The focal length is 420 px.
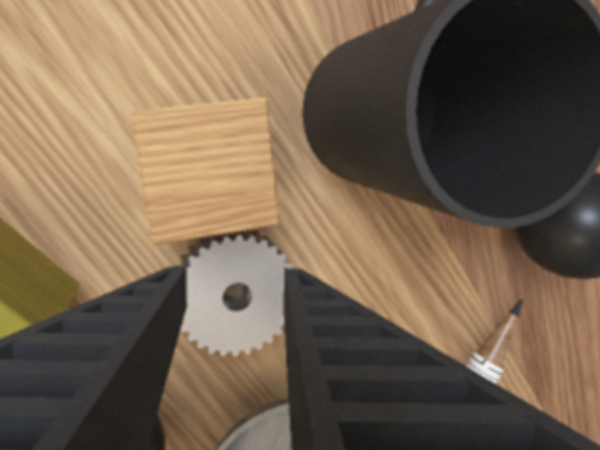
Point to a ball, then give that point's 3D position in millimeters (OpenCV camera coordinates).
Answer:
(589, 232), at (133, 2, 208)

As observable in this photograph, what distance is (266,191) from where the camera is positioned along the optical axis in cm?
15.8

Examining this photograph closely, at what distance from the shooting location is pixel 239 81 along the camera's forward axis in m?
0.19

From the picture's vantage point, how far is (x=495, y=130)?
0.597 ft

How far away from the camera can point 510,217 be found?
0.449ft

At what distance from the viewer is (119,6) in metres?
0.17

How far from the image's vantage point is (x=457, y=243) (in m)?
0.25

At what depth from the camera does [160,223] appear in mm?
149

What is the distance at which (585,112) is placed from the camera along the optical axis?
145mm

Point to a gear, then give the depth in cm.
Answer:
[243, 307], 20.1 cm

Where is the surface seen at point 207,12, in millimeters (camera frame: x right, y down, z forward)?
(-42, -96, 180)

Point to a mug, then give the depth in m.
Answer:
(478, 91), 0.189 m

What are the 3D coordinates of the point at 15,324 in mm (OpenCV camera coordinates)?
(-96, 33, 139)
